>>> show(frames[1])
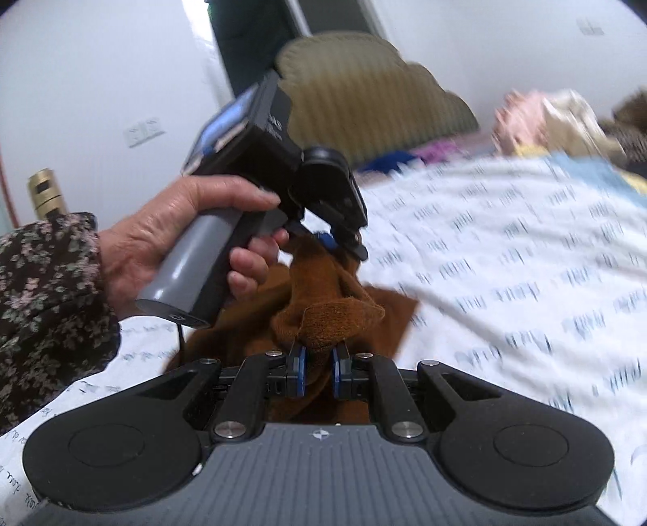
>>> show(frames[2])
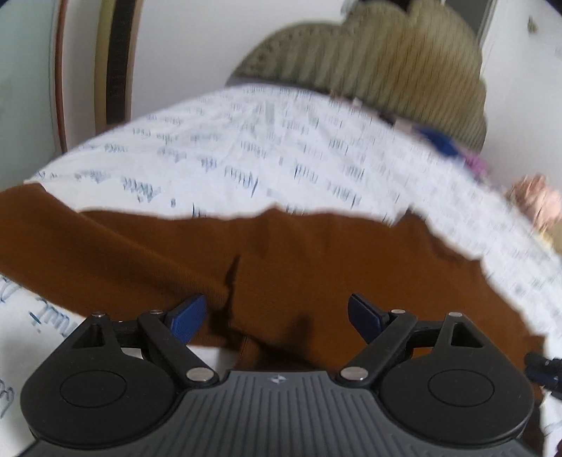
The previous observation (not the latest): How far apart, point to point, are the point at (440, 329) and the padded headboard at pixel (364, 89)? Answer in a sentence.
That's roughly 160.5 cm.
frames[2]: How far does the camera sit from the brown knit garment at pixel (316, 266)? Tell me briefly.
Depth: 21.6 cm.
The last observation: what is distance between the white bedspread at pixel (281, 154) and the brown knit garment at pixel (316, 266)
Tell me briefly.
Looks like 17.0 cm.
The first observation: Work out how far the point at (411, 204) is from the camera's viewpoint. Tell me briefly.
About 53.1 cm.
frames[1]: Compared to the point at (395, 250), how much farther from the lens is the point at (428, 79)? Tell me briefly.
Roughly 123.2 cm.
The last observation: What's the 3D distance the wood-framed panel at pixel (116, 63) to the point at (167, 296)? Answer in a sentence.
They're about 80.2 cm apart.
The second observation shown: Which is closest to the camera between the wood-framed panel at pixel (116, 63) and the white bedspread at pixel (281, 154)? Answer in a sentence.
The white bedspread is nearer the lens.
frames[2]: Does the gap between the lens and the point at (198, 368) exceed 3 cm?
yes
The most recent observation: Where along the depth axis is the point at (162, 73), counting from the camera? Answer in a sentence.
It's about 81.6 cm away.
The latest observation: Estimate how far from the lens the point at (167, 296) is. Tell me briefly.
Roughly 15.5 cm from the viewpoint.
